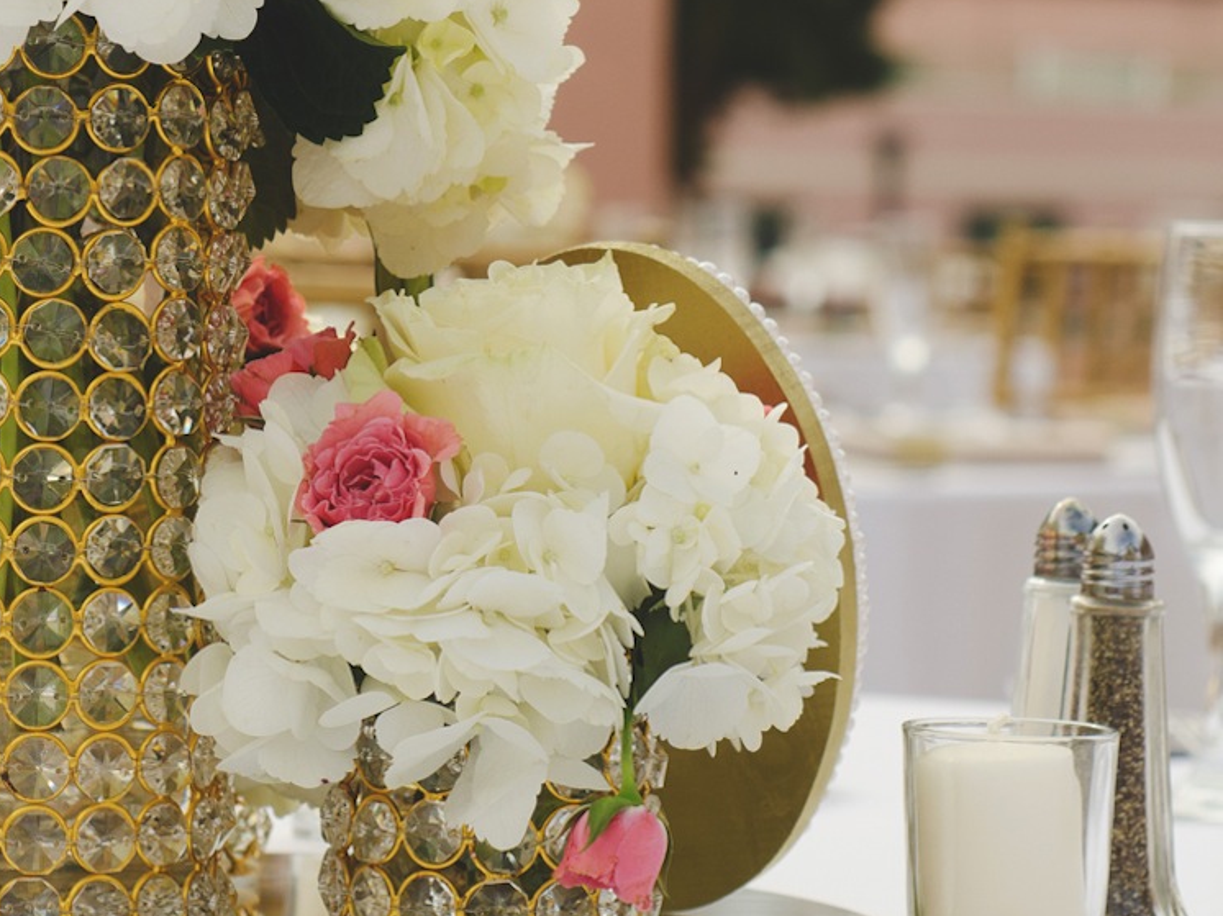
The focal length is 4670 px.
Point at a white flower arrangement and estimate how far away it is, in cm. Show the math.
Position in the image: (504, 551)
Endpoints: (199, 575), (838, 520)
Span in pixels = sqrt((838 - 199)**2 + (575 - 520)**2) = 641 px
True span ~ 15.8 cm
Distance from the camera = focal length * true span / span in pixels = 4670 * 15.8 / 641 = 115.1 cm
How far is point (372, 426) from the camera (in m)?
1.158
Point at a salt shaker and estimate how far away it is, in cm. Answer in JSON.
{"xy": [1143, 738], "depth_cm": 122.3}
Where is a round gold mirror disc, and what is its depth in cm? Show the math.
Position in the image: (795, 761)
Endpoints: (709, 269), (759, 872)
Span in pixels = sqrt((759 - 709)**2 + (872 - 269)**2) = 605 px
True span ~ 16.0 cm
Distance from the camera = focal length * true span / span in pixels = 4670 * 16.0 / 605 = 123.5 cm
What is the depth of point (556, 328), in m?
1.186
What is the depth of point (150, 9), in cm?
115.3
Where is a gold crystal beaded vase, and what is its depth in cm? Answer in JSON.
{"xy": [48, 500], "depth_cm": 117.8}
